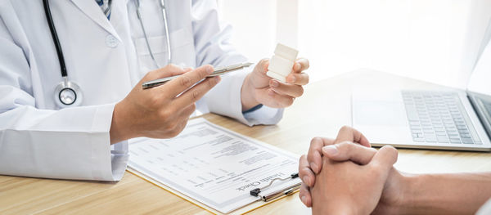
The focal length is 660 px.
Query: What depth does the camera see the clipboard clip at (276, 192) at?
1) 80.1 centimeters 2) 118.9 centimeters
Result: 1
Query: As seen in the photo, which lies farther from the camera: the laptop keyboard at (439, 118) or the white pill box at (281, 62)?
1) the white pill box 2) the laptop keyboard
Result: 2
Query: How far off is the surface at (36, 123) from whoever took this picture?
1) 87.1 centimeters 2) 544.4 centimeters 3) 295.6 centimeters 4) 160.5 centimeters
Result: 1
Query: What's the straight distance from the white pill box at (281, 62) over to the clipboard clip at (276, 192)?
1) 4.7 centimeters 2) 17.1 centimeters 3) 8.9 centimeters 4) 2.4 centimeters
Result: 2
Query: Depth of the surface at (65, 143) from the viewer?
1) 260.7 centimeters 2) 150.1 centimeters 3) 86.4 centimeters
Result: 3
